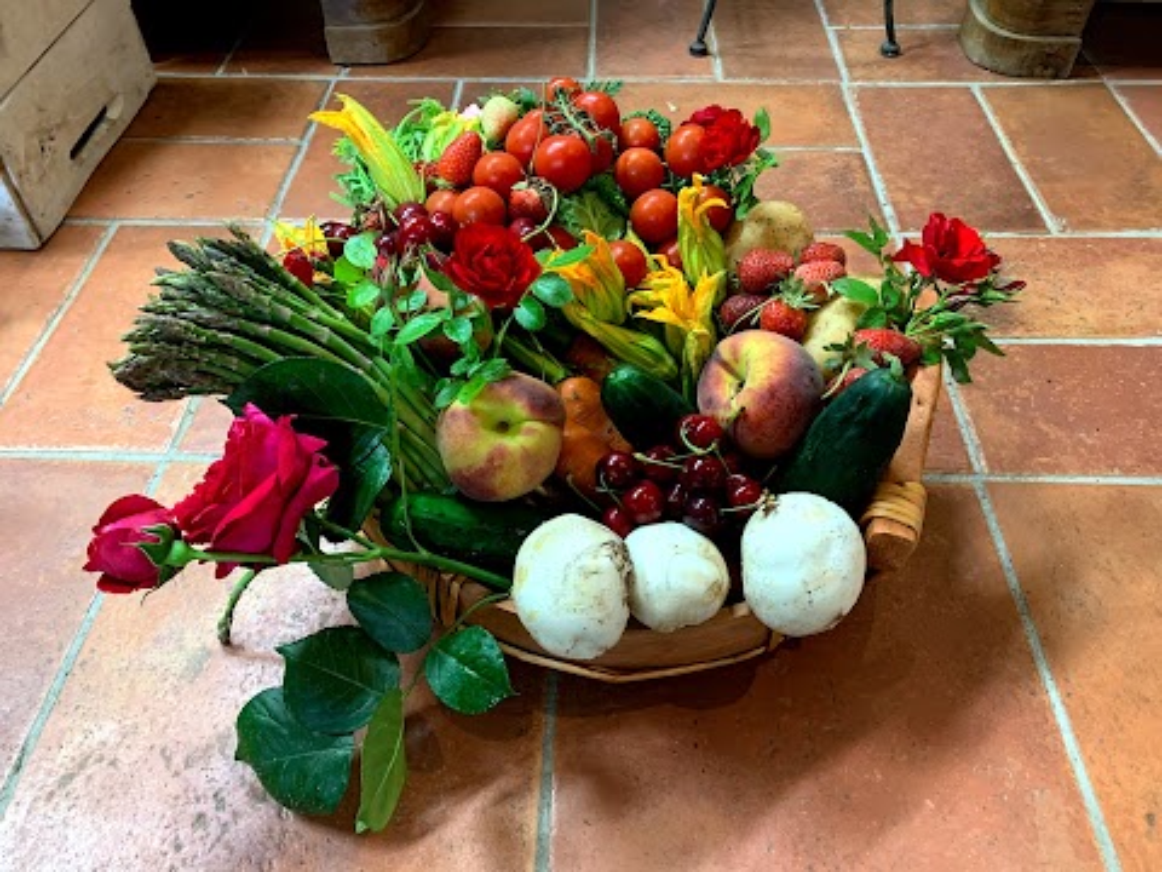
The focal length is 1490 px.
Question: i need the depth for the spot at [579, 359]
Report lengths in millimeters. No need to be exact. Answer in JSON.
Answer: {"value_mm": 966}

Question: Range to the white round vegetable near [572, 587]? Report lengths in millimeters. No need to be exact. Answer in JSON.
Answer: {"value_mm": 827}

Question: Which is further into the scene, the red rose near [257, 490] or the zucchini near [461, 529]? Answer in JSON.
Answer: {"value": "zucchini"}

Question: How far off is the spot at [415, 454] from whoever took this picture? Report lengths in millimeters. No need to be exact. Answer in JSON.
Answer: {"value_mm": 919}

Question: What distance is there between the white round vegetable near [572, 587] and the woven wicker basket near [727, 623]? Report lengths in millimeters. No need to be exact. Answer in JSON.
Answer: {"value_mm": 107}

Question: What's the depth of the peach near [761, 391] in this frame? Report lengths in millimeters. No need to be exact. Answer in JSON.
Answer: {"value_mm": 887}

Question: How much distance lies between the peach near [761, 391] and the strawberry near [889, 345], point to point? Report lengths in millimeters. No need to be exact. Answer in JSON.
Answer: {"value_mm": 85}

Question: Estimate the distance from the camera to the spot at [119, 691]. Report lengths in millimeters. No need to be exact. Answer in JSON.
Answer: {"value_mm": 975}

